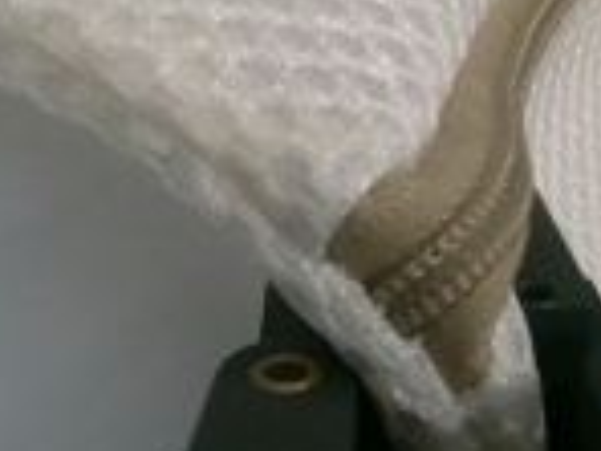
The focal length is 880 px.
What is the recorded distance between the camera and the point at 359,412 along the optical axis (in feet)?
0.238

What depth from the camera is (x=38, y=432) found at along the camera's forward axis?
11.9 cm

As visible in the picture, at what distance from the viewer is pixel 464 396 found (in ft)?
0.247

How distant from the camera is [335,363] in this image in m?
0.076

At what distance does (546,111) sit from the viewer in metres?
0.142

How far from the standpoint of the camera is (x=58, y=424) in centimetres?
12.0

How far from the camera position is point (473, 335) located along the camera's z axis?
7.6 centimetres
